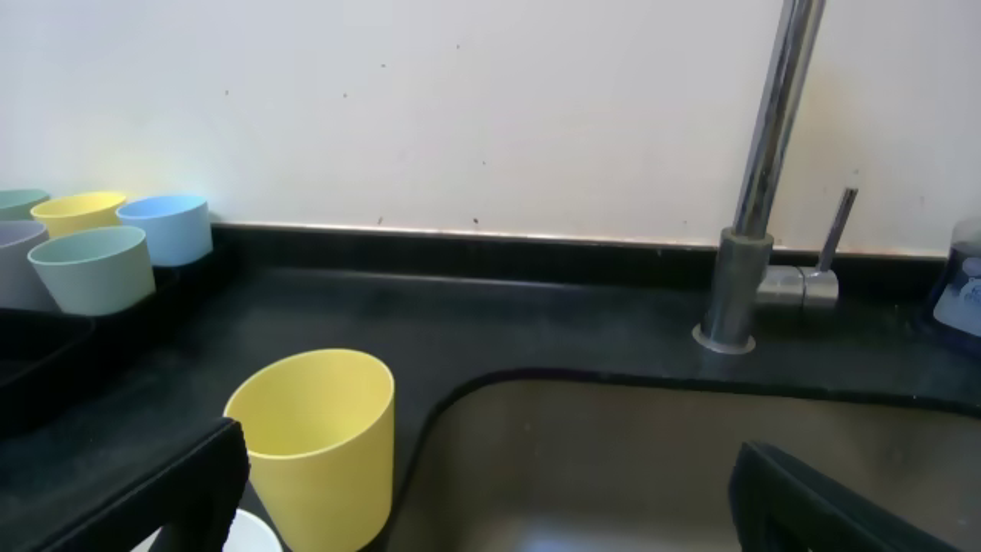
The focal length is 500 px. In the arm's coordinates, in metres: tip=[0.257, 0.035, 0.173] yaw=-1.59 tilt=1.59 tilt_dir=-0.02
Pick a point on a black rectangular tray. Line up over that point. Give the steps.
Black rectangular tray: pixel (66, 351)
Spot straight below the gripper: below the image
Error right in the image ≈ -0.298 m
Error up in the image ≈ 0.206 m
Image right, in the arm's axes = (cos(yaw), sin(yaw)) = (cos(-1.59), sin(-1.59)) = (-0.019, -1.000)
Image up, in the arm's axes = (-sin(yaw), cos(yaw)) = (1.000, -0.019)
Move = error right × image right + error up × image up = -0.298 × (-0.019, -1.000) + 0.206 × (1.000, -0.019) = (0.212, 0.294) m
Goal = tip + move = (0.257, 0.035) + (0.212, 0.294) = (0.469, 0.329) m
Length of the move = √(0.212² + 0.294²) = 0.362 m
Lined up to begin with (within 0.02 m)? 0.362 ≥ 0.02, so no
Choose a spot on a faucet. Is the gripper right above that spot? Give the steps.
Faucet: pixel (751, 284)
Spot straight below the gripper: below the image
Error right in the image ≈ 0.190 m
Error up in the image ≈ 0.267 m
Image right, in the arm's axes = (cos(yaw), sin(yaw)) = (cos(-1.59), sin(-1.59)) = (-0.019, -1.000)
Image up, in the arm's axes = (-sin(yaw), cos(yaw)) = (1.000, -0.019)
Move = error right × image right + error up × image up = 0.190 × (-0.019, -1.000) + 0.267 × (1.000, -0.019) = (0.263, -0.195) m
Goal = tip + move = (0.257, 0.035) + (0.263, -0.195) = (0.520, -0.160) m
Length of the move = √(0.263² + (-0.195)²) = 0.327 m
Lined up (within 0.02 m)? 0.327 ≥ 0.02, so no
